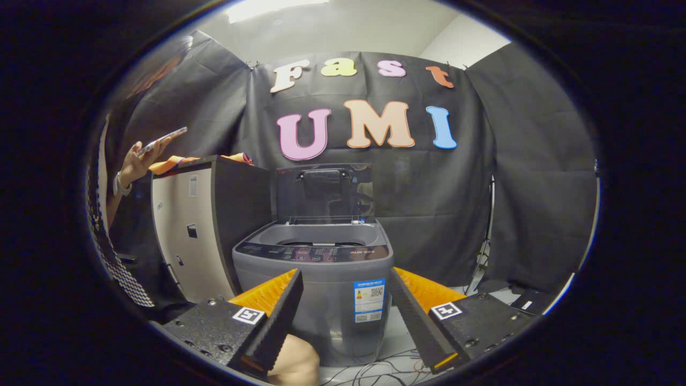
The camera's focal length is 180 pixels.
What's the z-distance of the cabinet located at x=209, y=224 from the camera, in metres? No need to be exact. around 0.32 metres
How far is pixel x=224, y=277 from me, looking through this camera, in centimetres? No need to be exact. around 33 centimetres
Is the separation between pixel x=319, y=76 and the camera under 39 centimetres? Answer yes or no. no
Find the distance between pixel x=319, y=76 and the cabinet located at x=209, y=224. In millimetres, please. around 992 millimetres
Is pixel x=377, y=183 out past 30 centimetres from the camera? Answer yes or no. yes
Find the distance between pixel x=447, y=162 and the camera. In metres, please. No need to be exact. around 0.78 metres
